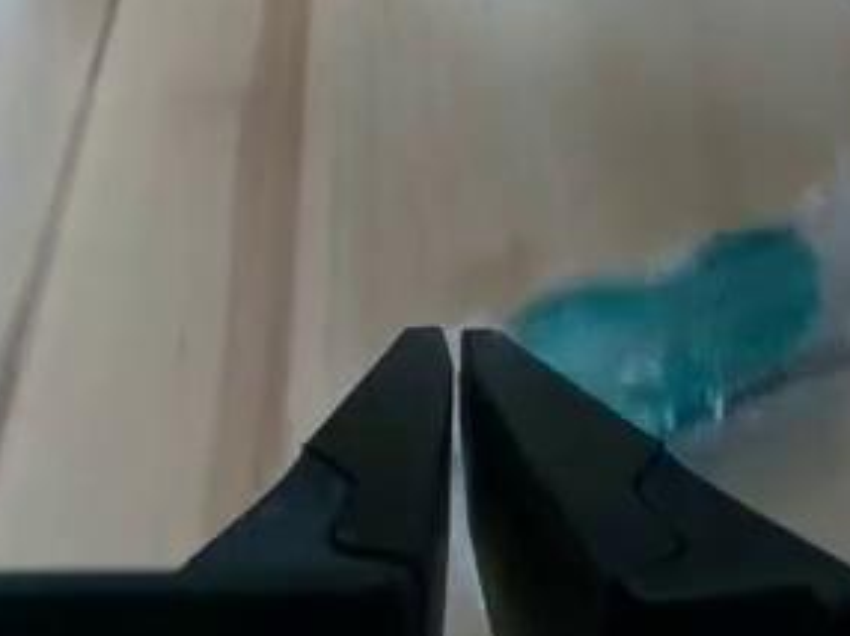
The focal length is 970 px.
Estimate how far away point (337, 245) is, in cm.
15.3
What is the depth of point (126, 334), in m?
0.149
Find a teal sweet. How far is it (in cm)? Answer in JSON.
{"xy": [673, 343], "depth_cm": 12.3}
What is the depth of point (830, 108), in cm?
15.1
